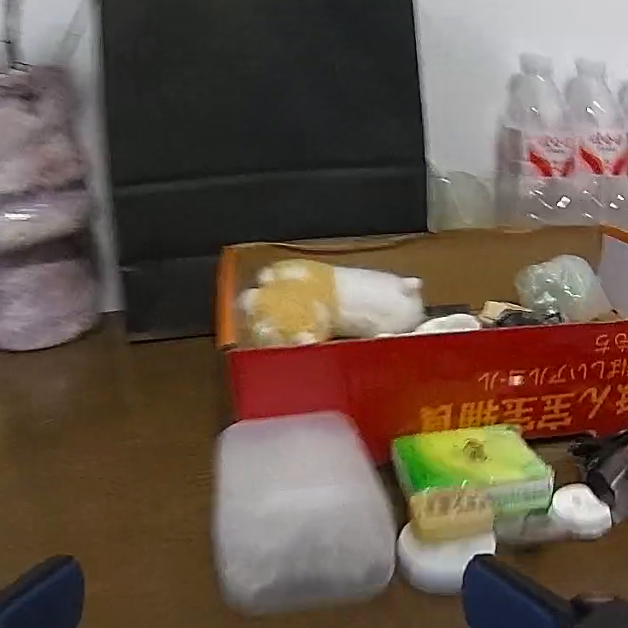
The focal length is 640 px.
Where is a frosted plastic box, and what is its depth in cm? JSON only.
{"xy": [304, 531], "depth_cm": 22.5}
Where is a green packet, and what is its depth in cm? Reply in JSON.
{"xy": [490, 458], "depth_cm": 27.9}
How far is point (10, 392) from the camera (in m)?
0.45
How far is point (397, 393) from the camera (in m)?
0.29
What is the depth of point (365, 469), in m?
0.24
